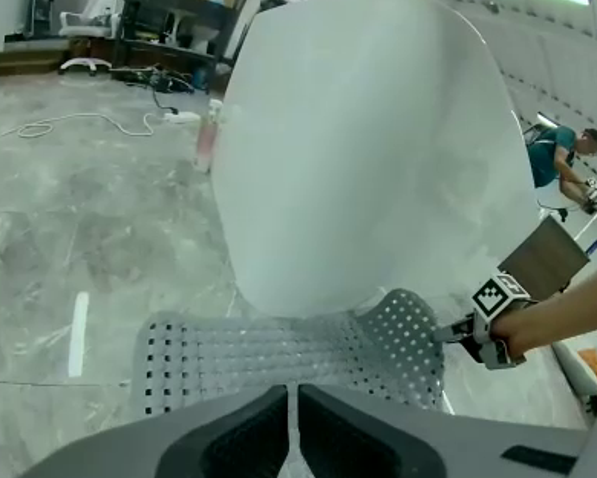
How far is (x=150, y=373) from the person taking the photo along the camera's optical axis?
0.935 feet

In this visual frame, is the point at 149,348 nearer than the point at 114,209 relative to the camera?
Yes

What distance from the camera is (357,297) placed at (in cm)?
56.9

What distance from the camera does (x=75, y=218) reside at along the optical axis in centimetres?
42.9

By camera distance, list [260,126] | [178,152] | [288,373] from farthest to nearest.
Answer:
[178,152] > [260,126] > [288,373]

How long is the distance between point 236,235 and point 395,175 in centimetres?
36.1

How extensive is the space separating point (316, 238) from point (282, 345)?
0.226 m

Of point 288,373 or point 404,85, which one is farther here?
point 288,373

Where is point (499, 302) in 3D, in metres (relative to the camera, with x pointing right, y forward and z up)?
(0.335, 0.307, -0.094)

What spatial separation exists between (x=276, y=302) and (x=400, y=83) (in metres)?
0.430

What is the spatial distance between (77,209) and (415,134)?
0.743m

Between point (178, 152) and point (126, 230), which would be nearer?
point (126, 230)

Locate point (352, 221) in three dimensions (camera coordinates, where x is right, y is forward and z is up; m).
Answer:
(0.092, 0.390, 0.031)

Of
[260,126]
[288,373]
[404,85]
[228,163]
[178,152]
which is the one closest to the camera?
[404,85]

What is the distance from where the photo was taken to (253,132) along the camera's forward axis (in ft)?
1.650

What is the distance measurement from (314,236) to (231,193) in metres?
0.305

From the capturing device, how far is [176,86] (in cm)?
176.4

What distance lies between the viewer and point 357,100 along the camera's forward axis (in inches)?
11.26

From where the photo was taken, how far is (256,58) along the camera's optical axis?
1.819ft

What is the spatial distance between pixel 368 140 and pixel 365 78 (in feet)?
0.266

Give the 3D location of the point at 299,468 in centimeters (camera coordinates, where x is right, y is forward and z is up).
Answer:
(0.6, 25.8, -35.5)

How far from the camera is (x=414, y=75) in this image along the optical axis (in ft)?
0.870

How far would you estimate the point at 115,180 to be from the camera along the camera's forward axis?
59.5 cm
